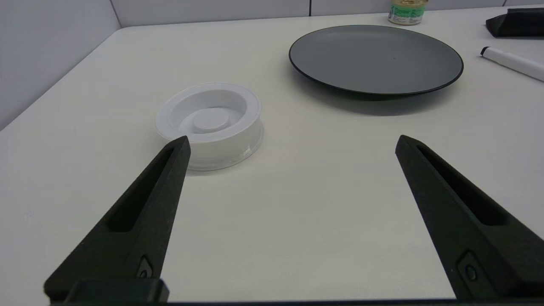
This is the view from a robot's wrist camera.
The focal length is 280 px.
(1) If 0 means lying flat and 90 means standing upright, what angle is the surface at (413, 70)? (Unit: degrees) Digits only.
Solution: 5
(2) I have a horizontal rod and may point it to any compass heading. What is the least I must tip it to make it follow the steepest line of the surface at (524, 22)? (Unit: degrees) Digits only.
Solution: 71
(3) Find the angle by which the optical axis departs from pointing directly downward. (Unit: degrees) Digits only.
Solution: 48
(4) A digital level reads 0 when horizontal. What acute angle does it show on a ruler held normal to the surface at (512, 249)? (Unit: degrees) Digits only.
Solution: 79
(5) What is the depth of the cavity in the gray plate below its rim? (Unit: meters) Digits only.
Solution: 0.017
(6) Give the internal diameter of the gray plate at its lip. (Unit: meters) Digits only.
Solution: 0.202
